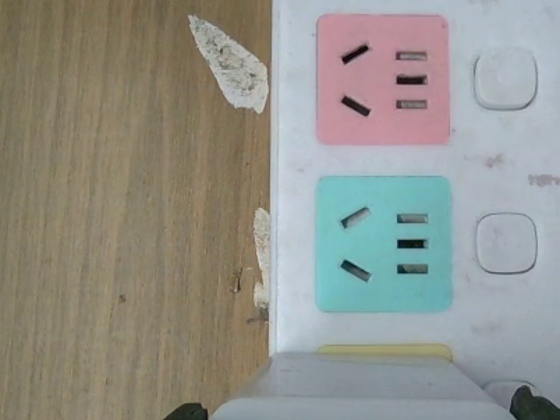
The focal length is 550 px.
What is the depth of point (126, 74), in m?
0.168
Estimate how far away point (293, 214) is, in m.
0.137
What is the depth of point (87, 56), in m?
0.168
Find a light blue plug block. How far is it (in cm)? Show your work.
Pixel: (380, 226)
Edges: (316, 244), (450, 244)
Size in the image = 450 - 316 = 134 px
Real size ≈ 3.3 cm
Distance from the camera = focal length · real size / size in the image = 550 · 3.3 / 134 = 13.5 cm
